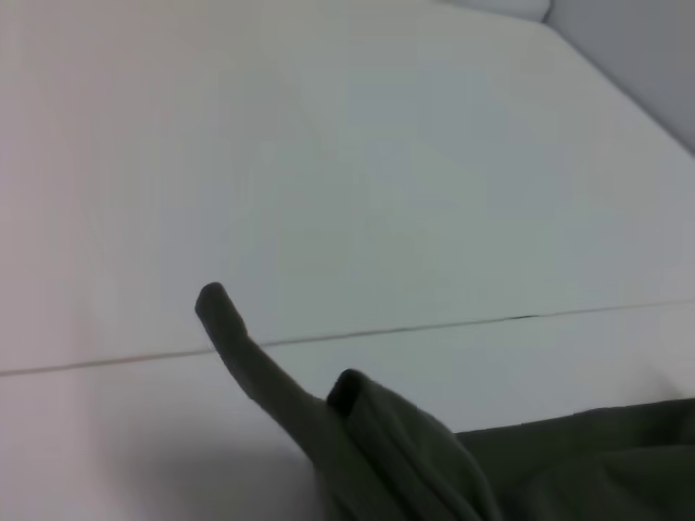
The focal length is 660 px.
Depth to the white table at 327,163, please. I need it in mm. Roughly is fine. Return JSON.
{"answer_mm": 561}
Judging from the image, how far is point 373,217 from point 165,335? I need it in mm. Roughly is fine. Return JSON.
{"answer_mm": 210}
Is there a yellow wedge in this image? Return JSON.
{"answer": false}
